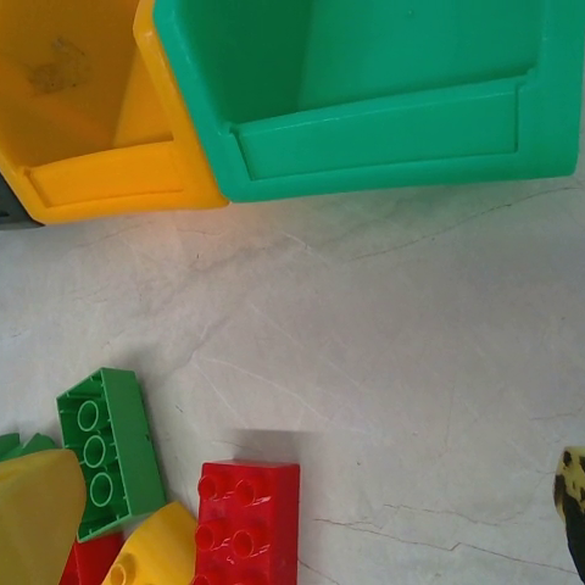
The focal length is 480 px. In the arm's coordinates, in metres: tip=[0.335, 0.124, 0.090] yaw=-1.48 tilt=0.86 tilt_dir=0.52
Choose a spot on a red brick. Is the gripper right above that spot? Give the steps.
Red brick: at (245, 518)
Where the gripper would land: (419, 461)
Gap right in the image ≈ -0.058 m
Gap up in the image ≈ -0.018 m
Image right, in the arm's axes = (cos(yaw), sin(yaw)) = (cos(-1.48), sin(-1.48)) = (0.091, -0.996)
Image up, in the arm's axes = (-sin(yaw), cos(yaw)) = (0.996, 0.091)
Move = gap right × image right + gap up × image up = -0.058 × (0.091, -0.996) + (-0.018) × (0.996, 0.091) = (-0.023, 0.056) m
Goal = tip + move = (0.335, 0.124) + (-0.023, 0.056) = (0.312, 0.180) m
Distance to move = √((-0.023)² + 0.056²) = 0.061 m
Lined up (within 0.02 m)? 0.061 ≥ 0.02, so no
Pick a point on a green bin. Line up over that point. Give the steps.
Green bin: at (389, 122)
Where the gripper would land: (419, 461)
Gap right in the image ≈ 0.010 m (measured in the arm's xy plane; from this camera angle, the point appears left of the landing spot)
Gap up in the image ≈ 0.099 m
Image right, in the arm's axes = (cos(yaw), sin(yaw)) = (cos(-1.48), sin(-1.48)) = (0.091, -0.996)
Image up, in the arm's axes = (-sin(yaw), cos(yaw)) = (0.996, 0.091)
Move = gap right × image right + gap up × image up = 0.010 × (0.091, -0.996) + 0.099 × (0.996, 0.091) = (0.100, -0.001) m
Goal = tip + move = (0.335, 0.124) + (0.100, -0.001) = (0.435, 0.123) m
Distance to move = √(0.100² + (-0.001)²) = 0.100 m
Lined up to begin with (within 0.02 m)? 0.100 ≥ 0.02, so no
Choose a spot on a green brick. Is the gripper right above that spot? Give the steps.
Green brick: at (109, 451)
Where the gripper would land: (419, 461)
Gap right in the image ≈ -0.126 m
Gap up in the image ≈ 0.003 m
Image right, in the arm's axes = (cos(yaw), sin(yaw)) = (cos(-1.48), sin(-1.48)) = (0.091, -0.996)
Image up, in the arm's axes = (-sin(yaw), cos(yaw)) = (0.996, 0.091)
Move = gap right × image right + gap up × image up = -0.126 × (0.091, -0.996) + 0.003 × (0.996, 0.091) = (-0.008, 0.126) m
Goal = tip + move = (0.335, 0.124) + (-0.008, 0.126) = (0.327, 0.250) m
Distance to move = √((-0.008)² + 0.126²) = 0.126 m
Lined up (within 0.02 m)? 0.126 ≥ 0.02, so no
